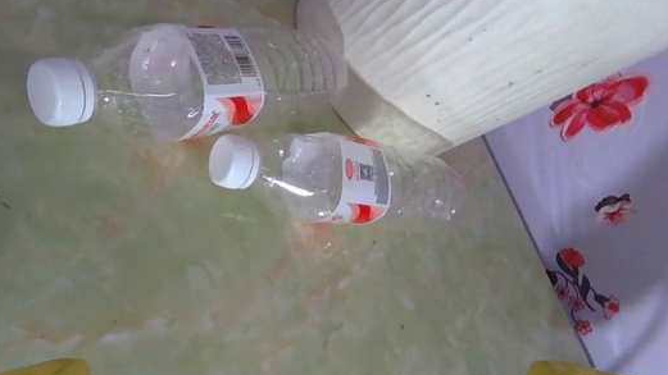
**Question:** How far does the camera sit from the ribbed cream-white round bin near [476, 5], in inches? Number only.
**Answer:** 13.6

**Question:** From this photo, how wide is the bottle near [180, 82], in inches? Number only.
**Answer:** 2.4

